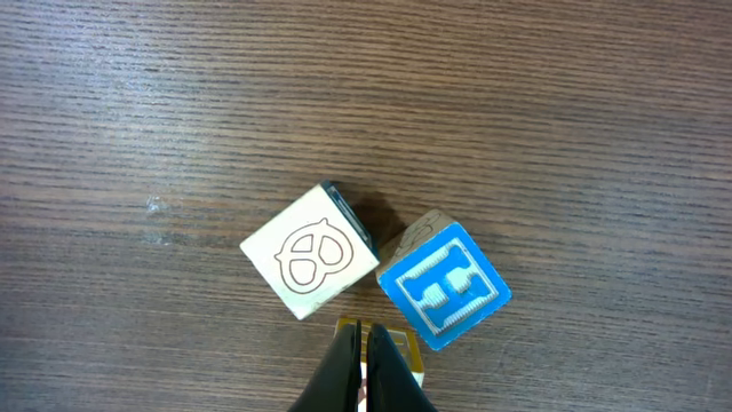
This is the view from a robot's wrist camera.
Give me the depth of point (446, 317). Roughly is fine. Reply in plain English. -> Point (446, 317) appears at a camera distance of 110 mm.
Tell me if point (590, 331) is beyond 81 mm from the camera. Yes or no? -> yes
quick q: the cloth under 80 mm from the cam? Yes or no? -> The camera can't see the cloth from here.
